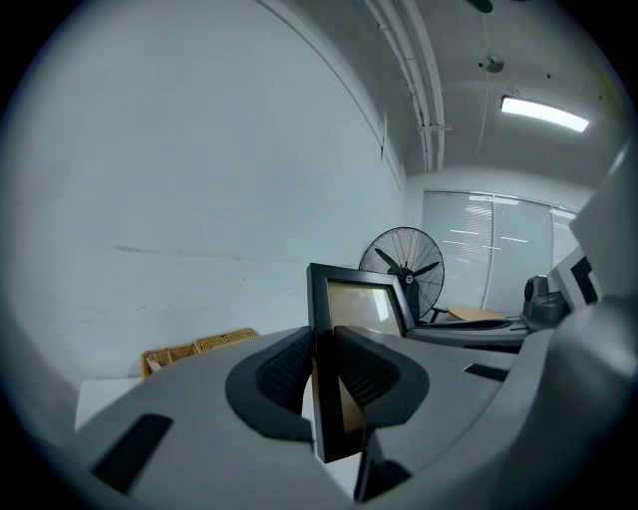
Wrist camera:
Looking at this photo, what's the depth of the surface at <386, 179>?
1: 93.5 in
2: 48.2 in
Answer:
2
So how far away from us is the surface at <456, 263> in this picture?
1: 129.9 in
2: 263.2 in
3: 64.2 in
4: 31.7 in
Answer:
3
distance from camera to the surface at <213, 291>?
1: 22.0 in
2: 7.6 in
3: 12.9 in
Answer:
3
Find the depth of the surface at <198, 189>.
1: 10.6 in
2: 6.1 in
3: 3.6 in
Answer:
1
Please report the distance between the lens and the surface at <405, 164>.
1: 77.8 in
2: 150.6 in
3: 40.1 in
4: 291.7 in
Answer:
1
Please verify whether the lens is less than 28 in from the surface at <274, 194>.
1: Yes
2: No
Answer:
1
what's the real distance the surface at <186, 200> to the surface at <456, 263>
1: 198.4 in
2: 100.2 in
Answer:
2
